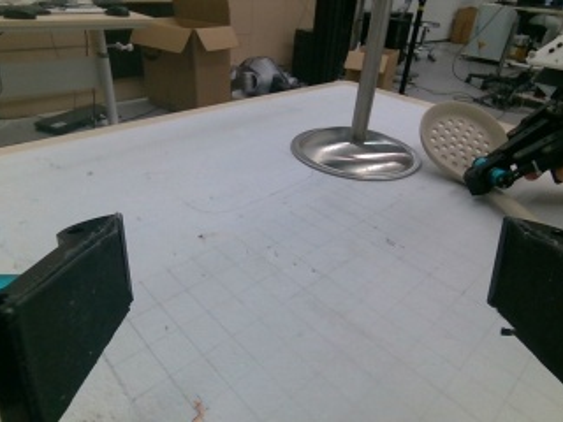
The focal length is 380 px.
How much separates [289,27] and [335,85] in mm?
2719

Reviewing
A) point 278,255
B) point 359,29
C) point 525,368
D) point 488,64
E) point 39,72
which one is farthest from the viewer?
point 488,64

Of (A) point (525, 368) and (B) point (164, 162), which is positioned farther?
(B) point (164, 162)

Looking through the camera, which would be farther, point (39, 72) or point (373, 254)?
point (39, 72)

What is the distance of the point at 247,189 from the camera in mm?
363

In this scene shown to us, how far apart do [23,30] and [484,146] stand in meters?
1.46

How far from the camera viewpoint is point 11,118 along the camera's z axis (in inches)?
85.01

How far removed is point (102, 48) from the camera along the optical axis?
1.79 metres

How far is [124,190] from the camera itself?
13.59 inches

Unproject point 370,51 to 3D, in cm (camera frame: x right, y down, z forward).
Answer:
(9.1, -16.3, 39.3)

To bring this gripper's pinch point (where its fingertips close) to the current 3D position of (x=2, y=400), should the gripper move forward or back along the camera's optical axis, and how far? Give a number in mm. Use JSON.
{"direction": "back", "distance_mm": 60}

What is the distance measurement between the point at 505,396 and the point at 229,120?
43.3 cm

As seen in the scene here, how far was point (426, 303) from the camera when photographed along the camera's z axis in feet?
0.82

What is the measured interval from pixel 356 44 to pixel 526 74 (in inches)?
65.20

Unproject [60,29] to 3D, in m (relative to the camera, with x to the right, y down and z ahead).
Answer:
(-0.776, -0.640, 1.310)

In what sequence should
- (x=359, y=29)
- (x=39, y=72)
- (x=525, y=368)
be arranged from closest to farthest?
(x=525, y=368) < (x=39, y=72) < (x=359, y=29)

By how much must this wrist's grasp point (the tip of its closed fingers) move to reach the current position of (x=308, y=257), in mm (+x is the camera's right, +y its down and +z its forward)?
(13, 27, 168)

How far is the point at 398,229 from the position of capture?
12.67 inches

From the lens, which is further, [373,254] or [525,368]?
[373,254]

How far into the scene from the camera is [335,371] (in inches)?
7.96

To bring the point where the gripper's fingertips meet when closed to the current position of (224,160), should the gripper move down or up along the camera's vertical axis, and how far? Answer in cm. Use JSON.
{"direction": "up", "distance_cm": 6.2}

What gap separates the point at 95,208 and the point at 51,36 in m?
2.07

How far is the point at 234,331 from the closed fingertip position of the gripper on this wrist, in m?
0.13

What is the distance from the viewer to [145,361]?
0.20 meters

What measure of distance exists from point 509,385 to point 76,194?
346 millimetres

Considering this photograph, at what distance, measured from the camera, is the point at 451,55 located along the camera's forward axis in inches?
159.57

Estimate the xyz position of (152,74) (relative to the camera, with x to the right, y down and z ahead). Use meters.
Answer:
(-0.835, -0.879, 2.434)
